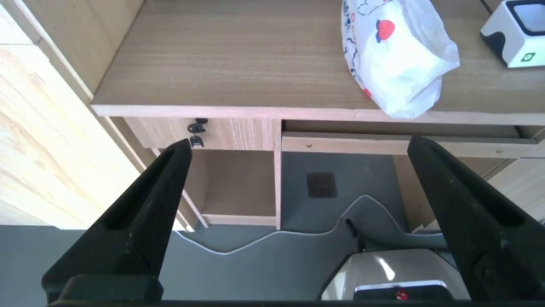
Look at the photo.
[request] Given the point at (21, 67) and the point at (52, 127), return the one closer to the camera. Reply in plain English.
[reply] The point at (21, 67) sits closer.
[request] Range to the point at (353, 160) (centimetres)? Reply in plain English.
[reply] I'd say 118.3 centimeters.
[request] Which is further into the scene, the point at (509, 210) or the point at (253, 60)? Reply in plain English.
[reply] My answer is the point at (253, 60).
